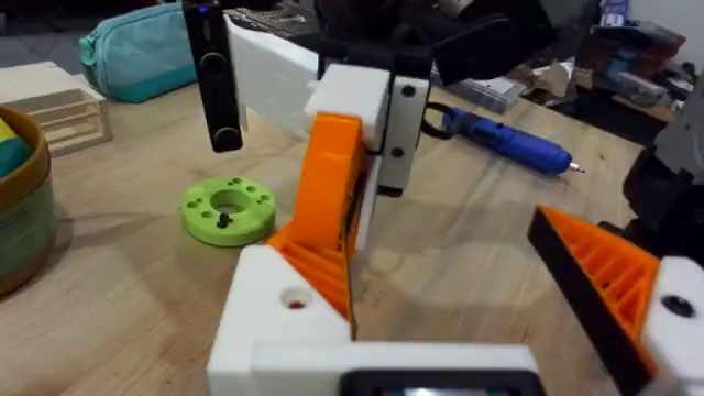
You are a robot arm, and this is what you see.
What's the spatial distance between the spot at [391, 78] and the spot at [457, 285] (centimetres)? Roughly 24.9 centimetres
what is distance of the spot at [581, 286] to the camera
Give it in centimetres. Roughly 13.5 centimetres
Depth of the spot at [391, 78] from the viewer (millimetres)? Roughly 212 millimetres
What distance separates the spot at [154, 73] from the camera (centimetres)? Roughly 54.2 centimetres
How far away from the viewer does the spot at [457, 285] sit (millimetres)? Roughly 394 millimetres
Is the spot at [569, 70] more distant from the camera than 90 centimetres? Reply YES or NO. YES
